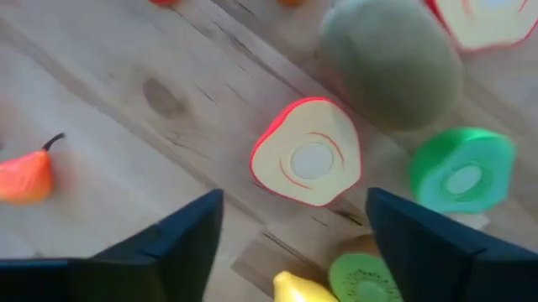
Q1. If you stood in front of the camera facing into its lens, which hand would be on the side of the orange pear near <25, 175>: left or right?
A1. right

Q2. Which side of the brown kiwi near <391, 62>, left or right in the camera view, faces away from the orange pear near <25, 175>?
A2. right

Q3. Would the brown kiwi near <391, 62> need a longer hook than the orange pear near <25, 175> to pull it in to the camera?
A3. no

